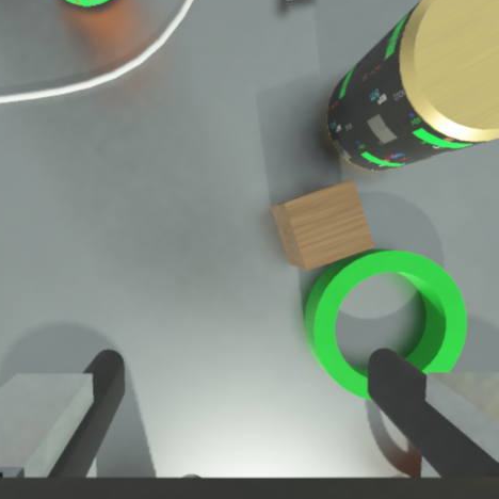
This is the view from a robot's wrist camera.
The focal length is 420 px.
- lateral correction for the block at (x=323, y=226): right
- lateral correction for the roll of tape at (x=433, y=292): right
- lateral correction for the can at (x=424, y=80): right
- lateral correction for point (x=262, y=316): right
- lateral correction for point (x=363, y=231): right
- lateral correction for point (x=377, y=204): right
